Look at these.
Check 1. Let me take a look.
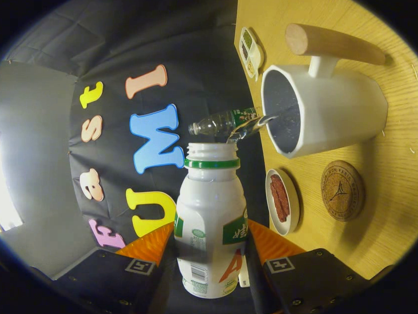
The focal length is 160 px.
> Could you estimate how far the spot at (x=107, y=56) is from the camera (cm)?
77.1
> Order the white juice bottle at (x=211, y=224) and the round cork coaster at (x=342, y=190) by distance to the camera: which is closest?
white juice bottle
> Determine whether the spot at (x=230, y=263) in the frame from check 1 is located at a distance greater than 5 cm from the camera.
yes
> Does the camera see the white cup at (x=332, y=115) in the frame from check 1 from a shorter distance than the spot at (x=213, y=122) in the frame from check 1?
yes
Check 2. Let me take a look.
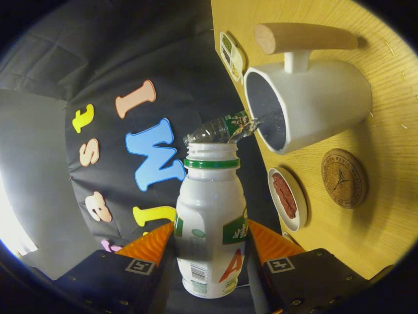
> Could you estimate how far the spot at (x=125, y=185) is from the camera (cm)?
81.5
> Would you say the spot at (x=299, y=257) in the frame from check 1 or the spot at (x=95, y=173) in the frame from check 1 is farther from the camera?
spot at (x=95, y=173) in the frame from check 1
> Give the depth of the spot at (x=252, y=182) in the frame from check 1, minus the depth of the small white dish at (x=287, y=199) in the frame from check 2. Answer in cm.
35.4
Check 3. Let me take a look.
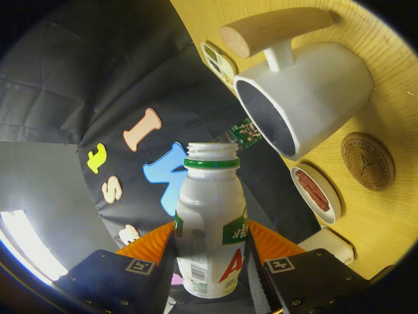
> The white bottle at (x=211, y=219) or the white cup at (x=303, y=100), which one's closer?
white cup
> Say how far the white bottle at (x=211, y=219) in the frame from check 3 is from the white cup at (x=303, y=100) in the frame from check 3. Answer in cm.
9.4
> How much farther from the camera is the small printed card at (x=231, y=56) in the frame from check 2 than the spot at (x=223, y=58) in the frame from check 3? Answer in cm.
7.1
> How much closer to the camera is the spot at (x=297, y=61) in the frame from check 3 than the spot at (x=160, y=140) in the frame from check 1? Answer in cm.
72.1
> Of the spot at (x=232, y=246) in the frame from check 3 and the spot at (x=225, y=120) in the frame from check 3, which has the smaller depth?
spot at (x=232, y=246) in the frame from check 3
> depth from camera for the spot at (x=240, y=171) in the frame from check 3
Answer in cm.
70.2
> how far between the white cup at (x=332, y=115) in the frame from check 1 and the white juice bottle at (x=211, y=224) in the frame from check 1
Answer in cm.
11.1
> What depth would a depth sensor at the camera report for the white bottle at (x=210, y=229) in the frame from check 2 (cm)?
9.3
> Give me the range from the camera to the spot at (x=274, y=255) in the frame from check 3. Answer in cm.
7.5
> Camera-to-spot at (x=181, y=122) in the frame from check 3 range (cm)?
82.9
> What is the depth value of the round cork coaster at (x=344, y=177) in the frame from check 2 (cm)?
15.3
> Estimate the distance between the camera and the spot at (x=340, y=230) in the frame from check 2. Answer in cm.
17.1
